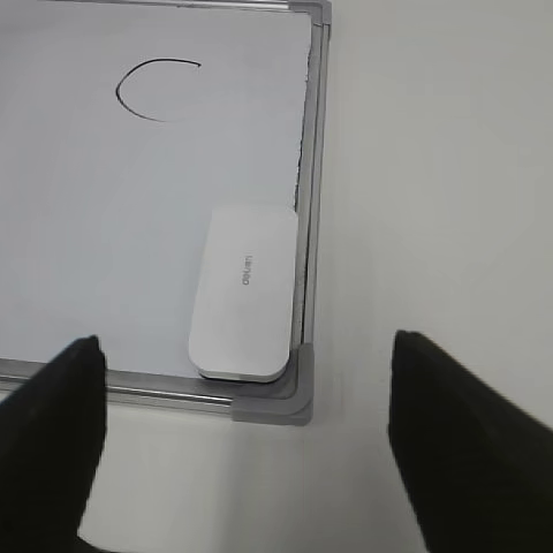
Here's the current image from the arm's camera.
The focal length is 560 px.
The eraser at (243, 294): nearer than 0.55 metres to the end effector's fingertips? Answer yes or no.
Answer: yes
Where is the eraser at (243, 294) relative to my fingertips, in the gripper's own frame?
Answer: 0.002 metres right, then 0.094 metres down, then 0.210 metres forward
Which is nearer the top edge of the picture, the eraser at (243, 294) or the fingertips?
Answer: the eraser at (243, 294)
